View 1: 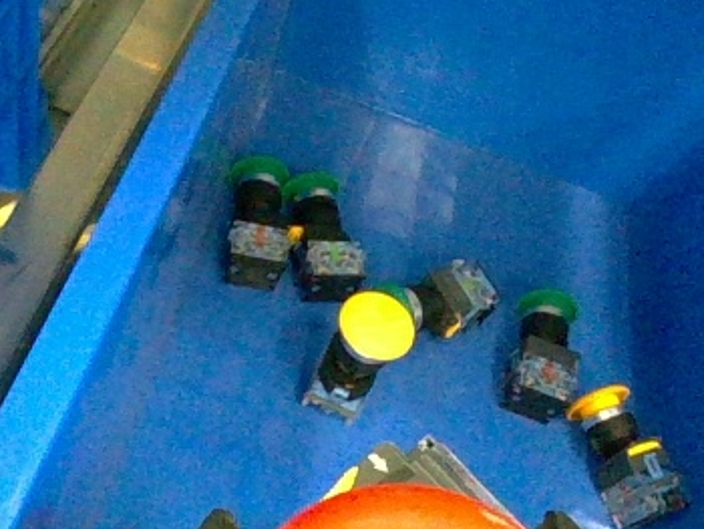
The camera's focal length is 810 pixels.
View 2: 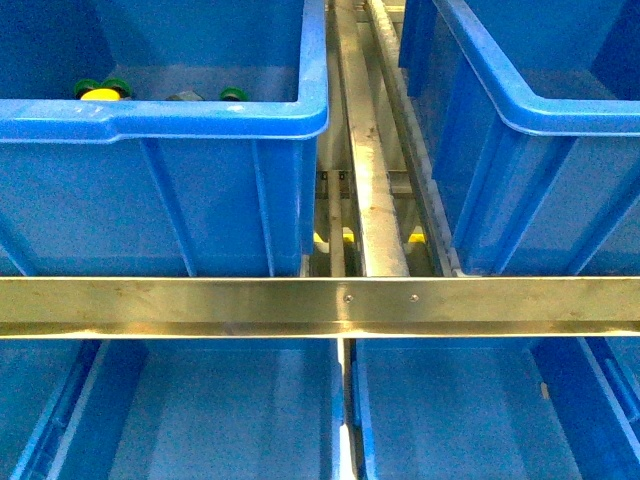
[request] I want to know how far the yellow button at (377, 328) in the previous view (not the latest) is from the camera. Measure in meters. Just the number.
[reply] 0.405
